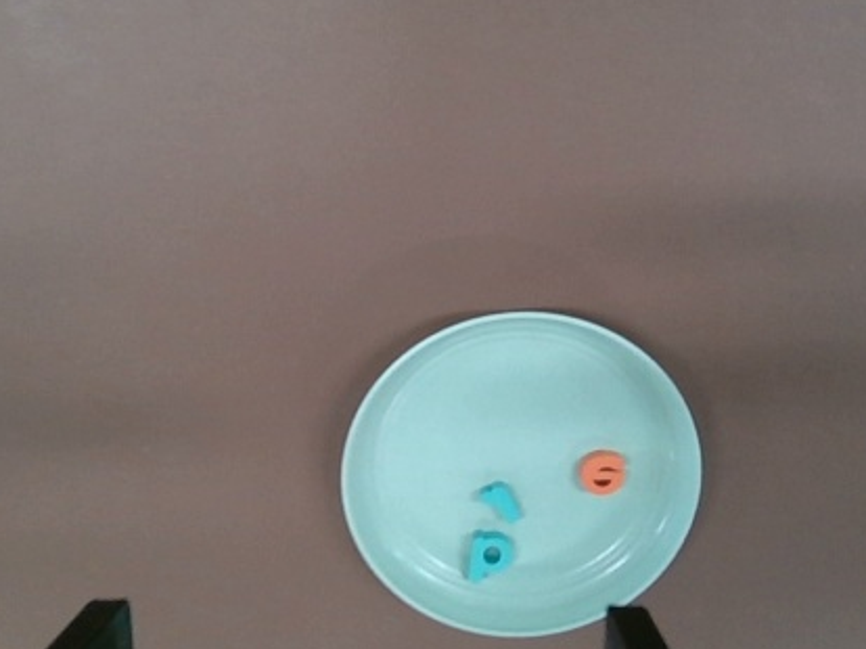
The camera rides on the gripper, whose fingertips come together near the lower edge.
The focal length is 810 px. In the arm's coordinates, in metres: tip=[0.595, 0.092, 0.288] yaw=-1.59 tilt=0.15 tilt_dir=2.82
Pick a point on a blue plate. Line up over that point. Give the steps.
Blue plate: at (505, 398)
Spot straight below the gripper: (427, 302)
Error right in the image ≈ 0.043 m
Error up in the image ≈ -0.055 m
Image right, in the arm's axes = (cos(yaw), sin(yaw)) = (cos(-1.59), sin(-1.59)) = (-0.019, -1.000)
Image up, in the arm's axes = (-sin(yaw), cos(yaw)) = (1.000, -0.019)
Move = error right × image right + error up × image up = 0.043 × (-0.019, -1.000) + (-0.055) × (1.000, -0.019) = (-0.056, -0.042) m
Target = tip + move = (0.595, 0.092) + (-0.056, -0.042) = (0.539, 0.050) m
Length of the move = √((-0.056)² + (-0.042)²) = 0.070 m
Lined up to begin with (within 0.02 m)? 0.070 ≥ 0.02, so no
